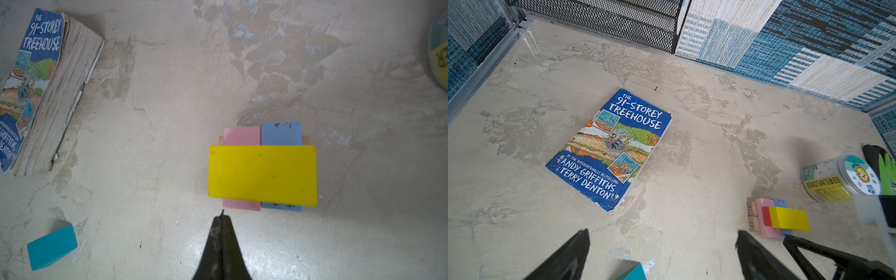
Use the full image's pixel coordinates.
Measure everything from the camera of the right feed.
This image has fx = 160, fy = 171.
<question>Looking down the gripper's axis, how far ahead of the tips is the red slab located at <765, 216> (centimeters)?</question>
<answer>about 12.6 centimeters</answer>
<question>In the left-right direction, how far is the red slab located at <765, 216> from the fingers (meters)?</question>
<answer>right 0.186 meters</answer>
